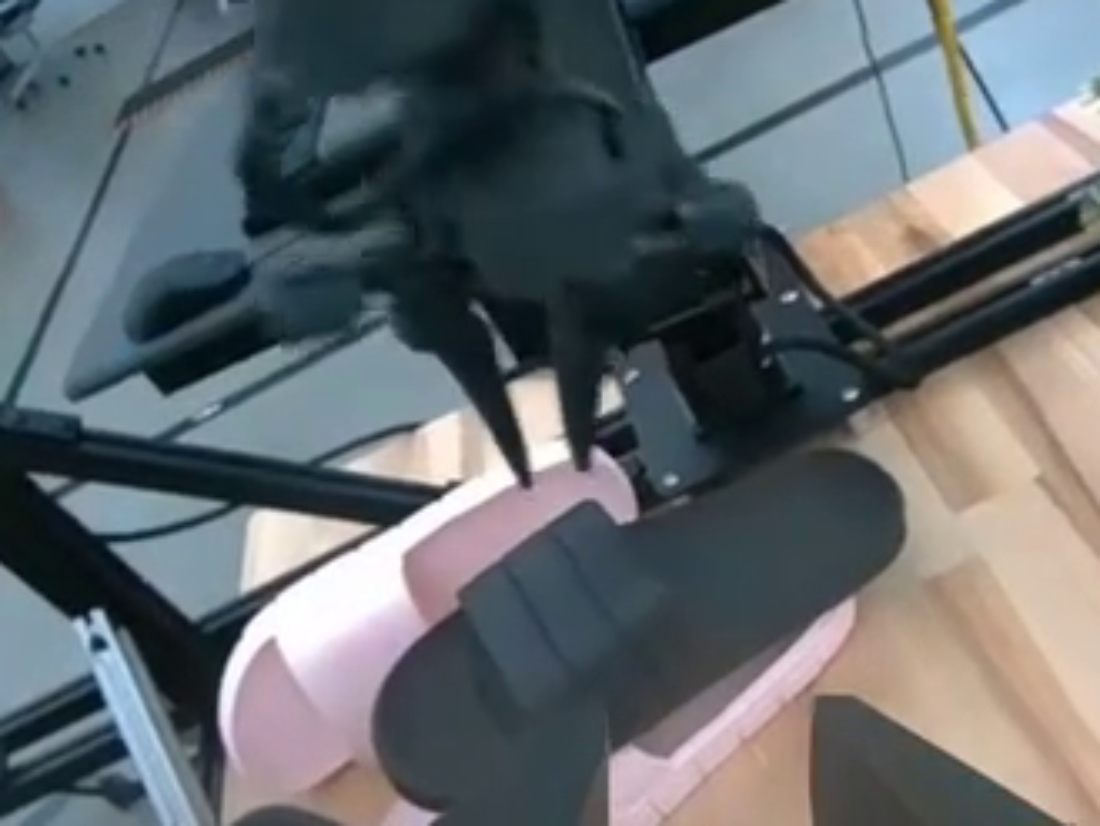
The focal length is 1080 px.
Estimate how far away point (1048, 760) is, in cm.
43.0
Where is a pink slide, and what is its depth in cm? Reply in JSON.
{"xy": [319, 650], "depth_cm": 53.2}
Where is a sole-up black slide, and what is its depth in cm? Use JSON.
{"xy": [616, 616], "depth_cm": 43.0}
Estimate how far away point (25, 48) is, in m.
6.087
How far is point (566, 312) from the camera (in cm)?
39.0
